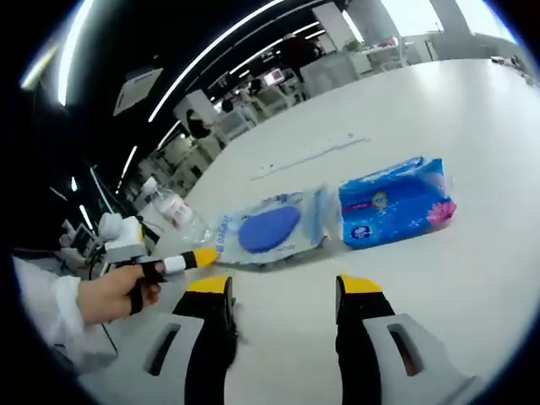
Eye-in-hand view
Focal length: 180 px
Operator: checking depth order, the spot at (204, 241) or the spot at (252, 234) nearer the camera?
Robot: spot at (252, 234)
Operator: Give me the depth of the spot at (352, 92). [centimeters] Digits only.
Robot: 55.9
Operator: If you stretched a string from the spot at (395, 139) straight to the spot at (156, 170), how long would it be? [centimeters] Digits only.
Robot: 563.3
